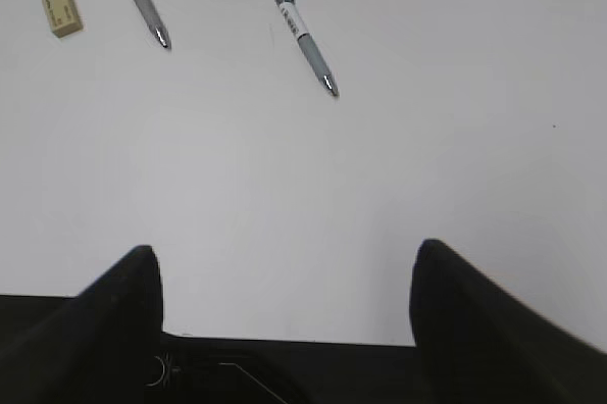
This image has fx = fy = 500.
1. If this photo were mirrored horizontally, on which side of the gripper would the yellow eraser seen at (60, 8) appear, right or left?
Right.
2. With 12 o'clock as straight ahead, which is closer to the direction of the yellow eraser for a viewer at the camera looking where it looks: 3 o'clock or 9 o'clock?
9 o'clock.
